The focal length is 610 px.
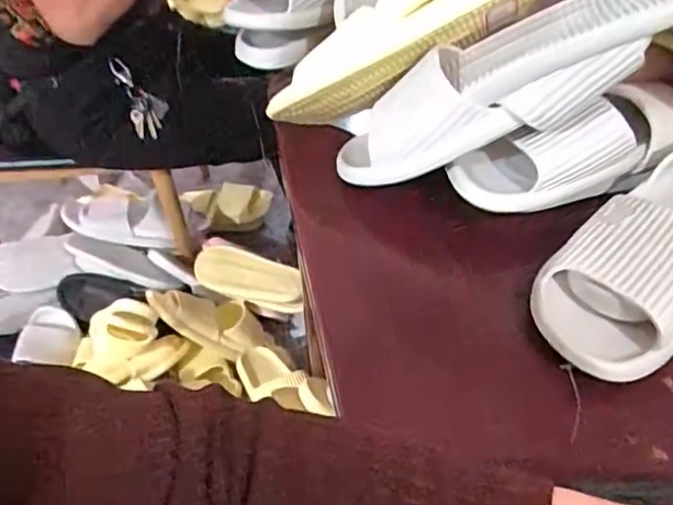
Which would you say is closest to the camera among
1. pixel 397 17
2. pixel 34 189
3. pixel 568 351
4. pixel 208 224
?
pixel 568 351

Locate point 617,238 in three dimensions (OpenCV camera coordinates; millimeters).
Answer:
(214, -10, 460)

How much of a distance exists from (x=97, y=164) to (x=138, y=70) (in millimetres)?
228

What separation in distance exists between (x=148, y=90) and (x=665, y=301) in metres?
0.89

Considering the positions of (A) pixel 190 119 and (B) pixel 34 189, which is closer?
(A) pixel 190 119

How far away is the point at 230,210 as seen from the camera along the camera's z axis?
1547mm

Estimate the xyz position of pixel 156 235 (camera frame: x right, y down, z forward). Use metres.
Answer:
(-0.408, -0.039, 1.413)

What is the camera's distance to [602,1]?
0.47m

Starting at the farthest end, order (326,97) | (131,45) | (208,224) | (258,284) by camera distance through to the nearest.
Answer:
(208,224) → (258,284) → (131,45) → (326,97)

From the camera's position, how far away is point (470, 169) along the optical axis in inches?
21.58

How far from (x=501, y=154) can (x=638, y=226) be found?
13.7cm

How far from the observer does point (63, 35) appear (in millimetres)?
946

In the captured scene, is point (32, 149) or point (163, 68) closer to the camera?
point (163, 68)

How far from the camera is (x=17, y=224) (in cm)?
170.0

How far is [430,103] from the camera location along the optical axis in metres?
0.50

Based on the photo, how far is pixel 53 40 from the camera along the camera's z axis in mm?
958

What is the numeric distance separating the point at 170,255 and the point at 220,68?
522 millimetres

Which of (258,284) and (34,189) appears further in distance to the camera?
(34,189)

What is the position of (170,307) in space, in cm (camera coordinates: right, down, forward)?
(-31.6, 10.6, 118.8)

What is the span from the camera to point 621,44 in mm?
424

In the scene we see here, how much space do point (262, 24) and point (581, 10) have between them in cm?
33.3

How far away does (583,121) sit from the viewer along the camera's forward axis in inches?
19.36

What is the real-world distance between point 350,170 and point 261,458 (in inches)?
11.81
